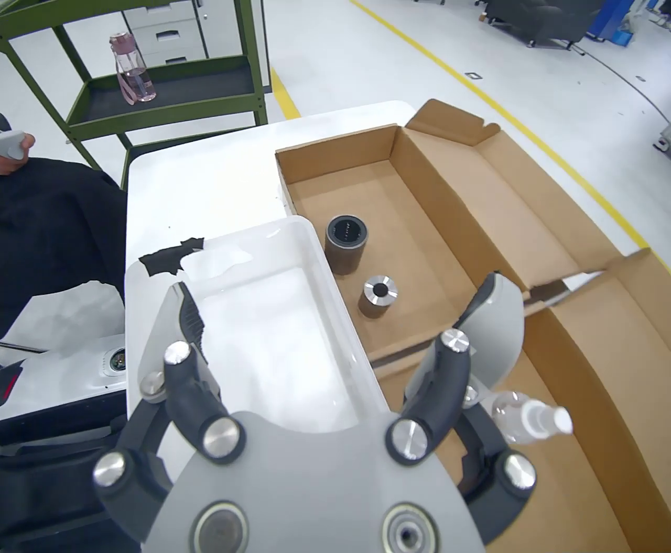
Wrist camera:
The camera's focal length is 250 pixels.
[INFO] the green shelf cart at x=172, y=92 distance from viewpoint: 89.9 centimeters
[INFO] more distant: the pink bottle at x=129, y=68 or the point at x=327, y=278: the pink bottle at x=129, y=68
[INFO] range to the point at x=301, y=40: 204.7 centimeters
